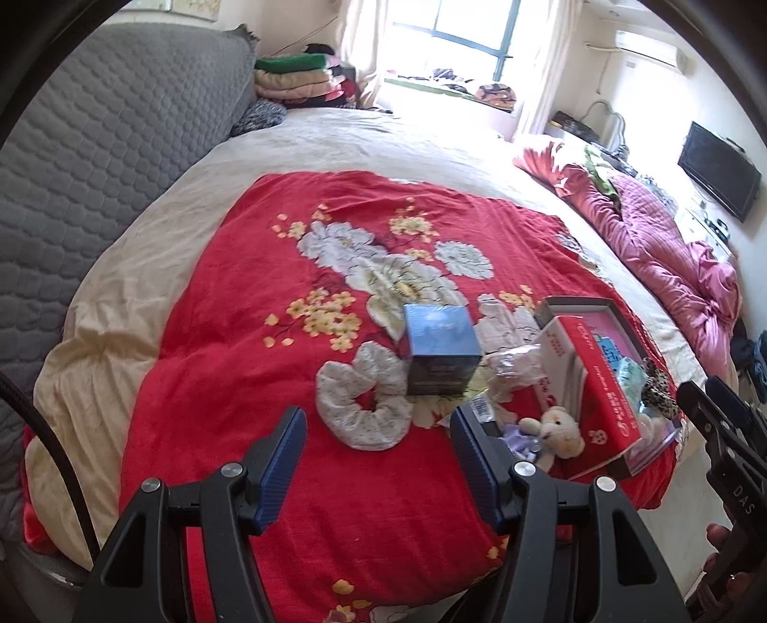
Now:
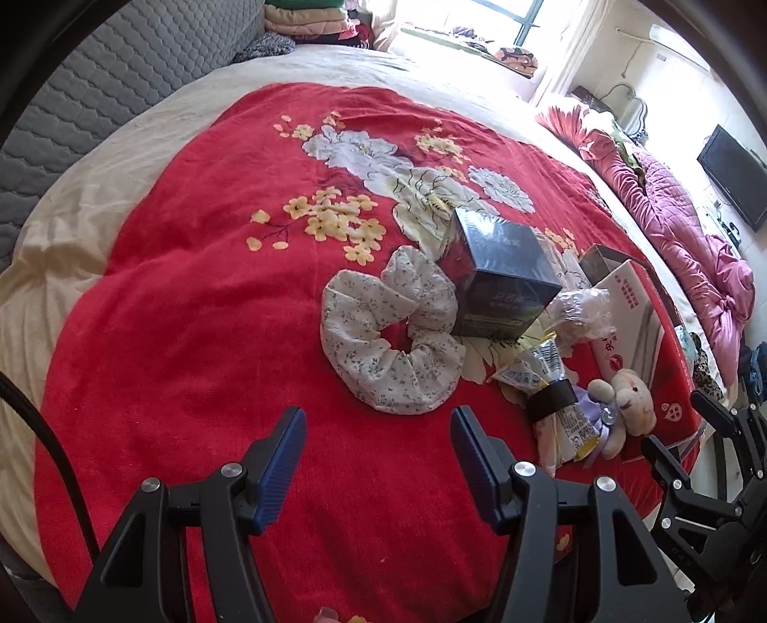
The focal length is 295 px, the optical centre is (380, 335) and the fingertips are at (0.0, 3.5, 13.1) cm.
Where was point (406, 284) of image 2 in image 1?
[366, 370]
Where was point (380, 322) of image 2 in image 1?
[353, 394]
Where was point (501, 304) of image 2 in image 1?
[438, 373]
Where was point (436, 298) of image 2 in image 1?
[389, 374]
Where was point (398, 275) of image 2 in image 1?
[361, 364]
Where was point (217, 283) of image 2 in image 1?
[248, 372]
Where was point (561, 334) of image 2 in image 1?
[497, 385]
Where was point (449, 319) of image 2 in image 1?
[401, 387]
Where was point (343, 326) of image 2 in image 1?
[329, 398]
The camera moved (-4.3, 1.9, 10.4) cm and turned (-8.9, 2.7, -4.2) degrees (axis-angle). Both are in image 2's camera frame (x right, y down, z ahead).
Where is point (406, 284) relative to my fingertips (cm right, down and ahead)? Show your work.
Same point in image 1: (366, 370)
Lens distortion: small
Without the rotation = (366, 370) rotated by (8.9, -2.7, 4.2) degrees = (351, 322)
Parallax in x = 351 - 406 = -55 px
Pixels from centre = 351 - 380 = -29 px
Depth = (focal length × move right - pixels from centre × move ahead) / parallax = (295 × (-4.3) - (-29) × 10.4) / (-55) = (-1268.5 - (-301.6)) / (-55) = -966.9 / (-55) = 17.6 cm
Right of the camera = (x - centre x) × depth / focal length = (406 - 380) × 17.6 / 295 = 1.6 cm
Down from the camera = (y - centre y) × depth / focal length = (284 - 335) × 17.6 / 295 = -3.0 cm
Offset = (right, down, depth) - fingertips = (1.6, -3.0, 17.6) - (0.0, 3.5, 13.1) = (1.6, -6.5, 4.5) cm
If I closed now, would that point be between the fingertips? no
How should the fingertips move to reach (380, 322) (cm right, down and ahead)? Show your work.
Same point in image 1: (353, 394)
Lens distortion: small
Without the rotation = (353, 394) rotated by (8.9, -2.7, 4.2) degrees = (337, 345)
Parallax in x = 337 - 380 = -43 px
Pixels from centre = 337 - 380 = -43 px
Depth = (focal length × move right - pixels from centre × move ahead) / parallax = (295 × (-4.3) - (-43) × 10.4) / (-43) = (-1268.5 - (-447.2)) / (-43) = -821.3 / (-43) = 19.1 cm
Right of the camera = (x - centre x) × depth / focal length = (380 - 380) × 19.1 / 295 = 0.0 cm
Down from the camera = (y - centre y) × depth / focal length = (322 - 335) × 19.1 / 295 = -0.8 cm
Offset = (right, down, depth) - fingertips = (0.0, -0.8, 19.1) - (0.0, 3.5, 13.1) = (0.0, -4.3, 6.0) cm
If I closed now, would that point be between the fingertips? no
